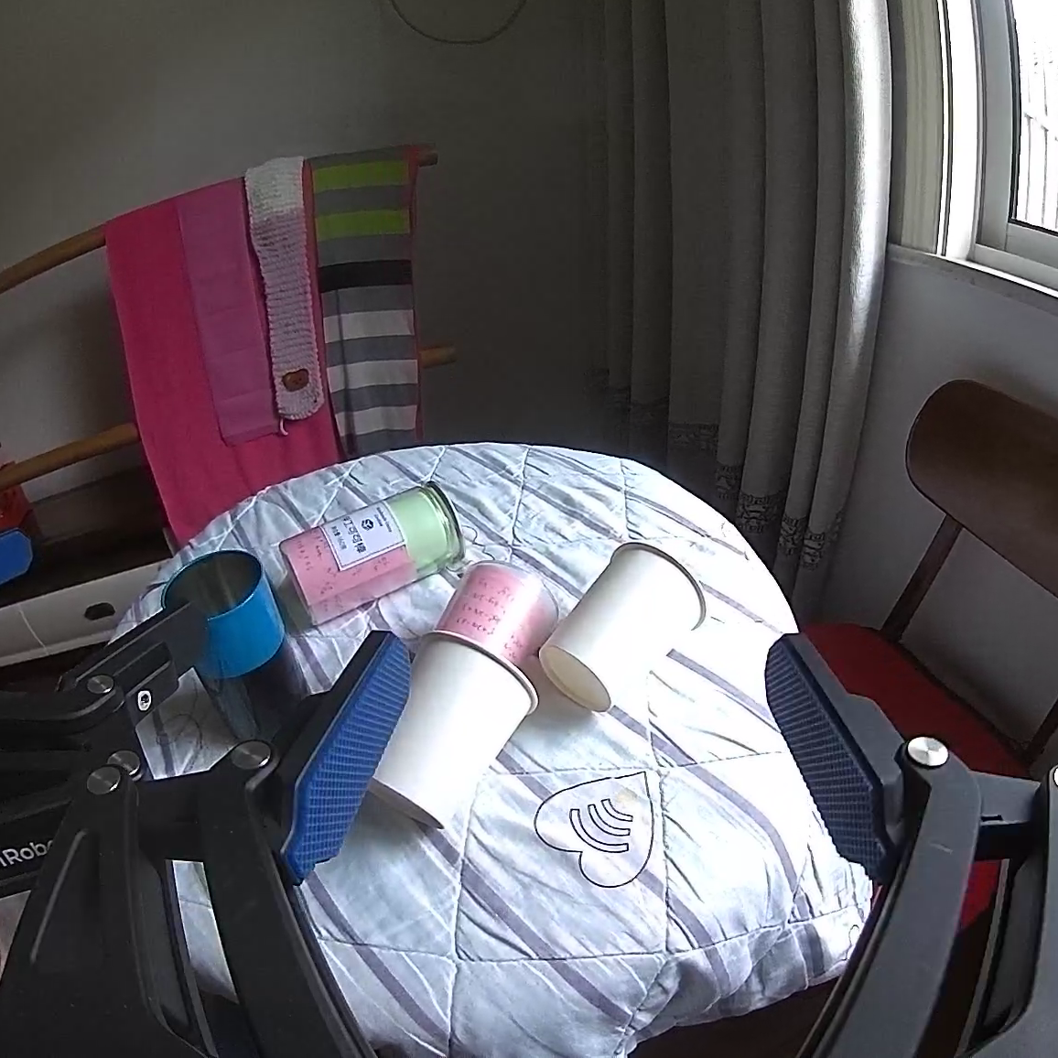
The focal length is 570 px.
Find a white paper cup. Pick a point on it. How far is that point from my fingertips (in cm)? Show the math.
Where the fingertips would meet: at (589, 650), depth: about 12.9 cm
White paper cup: at (642, 601), depth: about 31.2 cm
Ahead = object depth - fingertip depth = 31.2 - 12.9 = 18.3 cm
Right of the fingertips: about 3.2 cm
Down from the fingertips: about 2.3 cm
Total distance = sqrt(ahead^2 + right^2 + down^2) = sqrt(18.3^2 + 3.2^2 + 2.3^2) = 18.7 cm
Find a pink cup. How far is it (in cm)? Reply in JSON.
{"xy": [501, 609], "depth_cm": 31.7}
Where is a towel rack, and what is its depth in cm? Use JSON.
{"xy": [109, 440], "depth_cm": 90.7}
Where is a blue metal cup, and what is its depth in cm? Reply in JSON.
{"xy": [226, 585], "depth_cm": 27.1}
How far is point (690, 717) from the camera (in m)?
0.306
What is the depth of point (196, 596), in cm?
26.0
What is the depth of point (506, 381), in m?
1.549
